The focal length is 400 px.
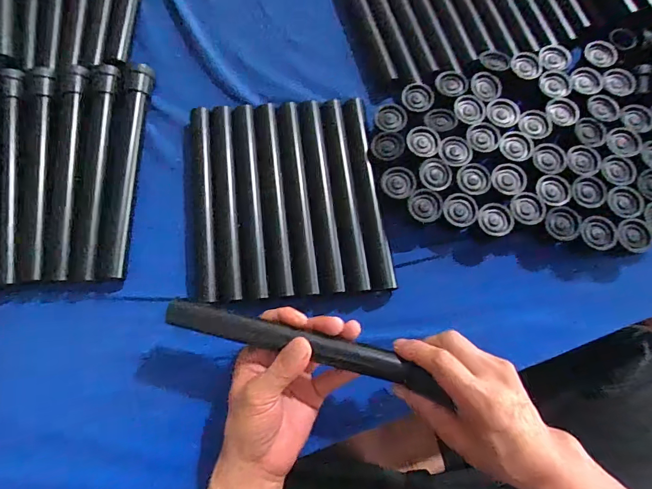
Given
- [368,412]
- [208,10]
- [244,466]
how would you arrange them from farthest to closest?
[208,10]
[368,412]
[244,466]

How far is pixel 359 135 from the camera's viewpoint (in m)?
0.443

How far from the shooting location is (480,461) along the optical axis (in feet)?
1.018

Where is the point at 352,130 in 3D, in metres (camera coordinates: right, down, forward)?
(0.030, -0.126, 0.446)

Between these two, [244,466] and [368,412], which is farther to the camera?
[368,412]

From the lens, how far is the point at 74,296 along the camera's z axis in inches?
15.70

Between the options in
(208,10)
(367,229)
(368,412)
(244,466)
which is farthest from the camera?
(208,10)

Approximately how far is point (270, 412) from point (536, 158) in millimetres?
361

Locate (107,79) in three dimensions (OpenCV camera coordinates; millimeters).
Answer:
(-248, -187, 456)

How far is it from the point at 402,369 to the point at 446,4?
0.442 metres

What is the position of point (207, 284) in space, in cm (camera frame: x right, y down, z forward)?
(-11.9, 4.0, 40.1)

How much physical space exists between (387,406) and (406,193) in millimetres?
208

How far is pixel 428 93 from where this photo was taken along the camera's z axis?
1.463 feet

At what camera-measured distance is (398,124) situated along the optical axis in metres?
0.431

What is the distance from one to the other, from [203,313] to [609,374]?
1.645 feet

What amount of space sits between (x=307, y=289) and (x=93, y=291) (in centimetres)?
21.3

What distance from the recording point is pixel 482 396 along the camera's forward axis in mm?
291

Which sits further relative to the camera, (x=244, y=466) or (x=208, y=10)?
(x=208, y=10)

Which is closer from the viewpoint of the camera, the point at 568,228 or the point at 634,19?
the point at 568,228

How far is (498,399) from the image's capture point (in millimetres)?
291

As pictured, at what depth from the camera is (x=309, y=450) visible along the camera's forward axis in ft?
1.229

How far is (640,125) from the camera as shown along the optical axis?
0.424 metres

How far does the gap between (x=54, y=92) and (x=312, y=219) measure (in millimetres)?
327
